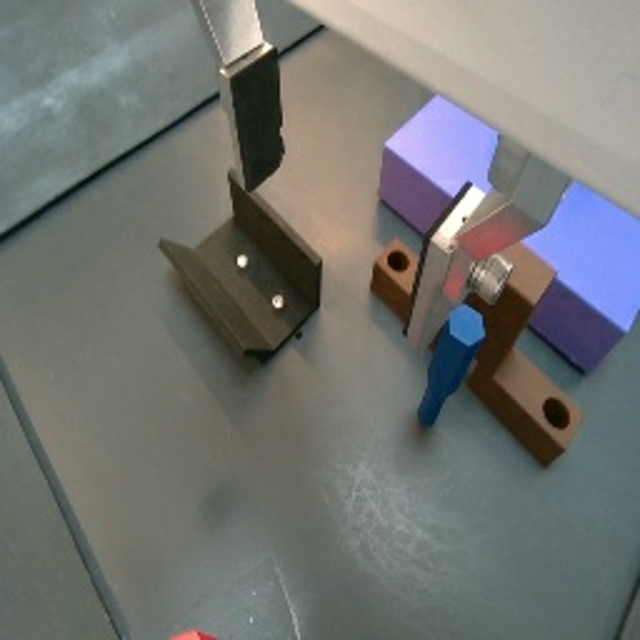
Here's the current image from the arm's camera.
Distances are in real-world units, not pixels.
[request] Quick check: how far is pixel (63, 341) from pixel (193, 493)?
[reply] Approximately 165 mm.
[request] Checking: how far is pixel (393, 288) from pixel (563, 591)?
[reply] 202 mm or so.
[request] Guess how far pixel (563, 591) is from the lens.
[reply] Close to 260 mm.
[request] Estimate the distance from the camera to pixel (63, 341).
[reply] Estimated at 342 mm.
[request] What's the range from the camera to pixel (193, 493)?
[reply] Roughly 287 mm from the viewpoint.
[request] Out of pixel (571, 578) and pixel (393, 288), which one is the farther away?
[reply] Pixel (393, 288), by depth.
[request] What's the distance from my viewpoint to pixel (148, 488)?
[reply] Its depth is about 288 mm.
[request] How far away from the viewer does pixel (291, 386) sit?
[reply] Somewhere near 324 mm.
